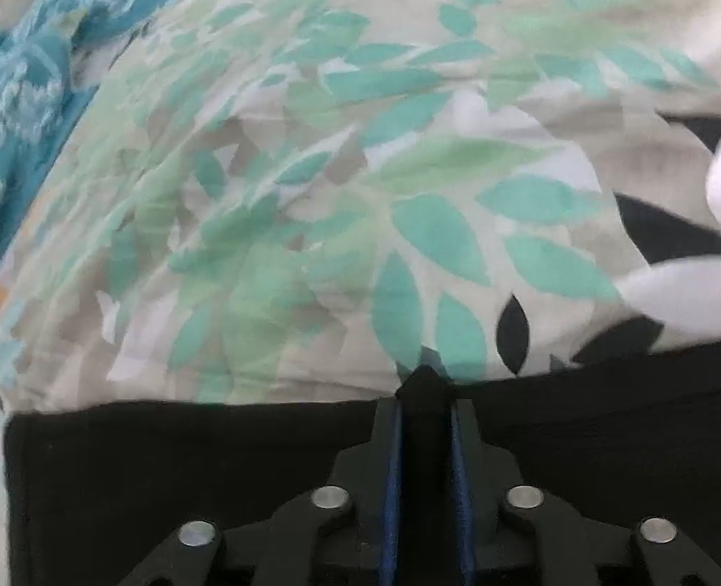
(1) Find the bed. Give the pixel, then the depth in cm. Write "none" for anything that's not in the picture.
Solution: x=355, y=173, 13.0 cm
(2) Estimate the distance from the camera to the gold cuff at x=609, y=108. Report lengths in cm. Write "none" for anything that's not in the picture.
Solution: none
